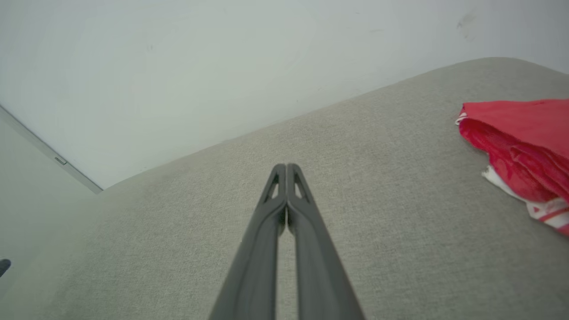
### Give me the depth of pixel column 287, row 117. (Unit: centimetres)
about 66.1 cm

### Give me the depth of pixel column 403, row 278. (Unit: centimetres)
about 16.6 cm

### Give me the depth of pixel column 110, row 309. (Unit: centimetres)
about 25.5 cm

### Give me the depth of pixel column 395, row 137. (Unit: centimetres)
about 28.2 cm

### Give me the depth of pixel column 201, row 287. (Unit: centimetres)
about 22.8 cm

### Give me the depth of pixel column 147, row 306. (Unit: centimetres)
about 23.8 cm

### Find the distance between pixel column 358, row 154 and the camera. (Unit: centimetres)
about 28.4 cm

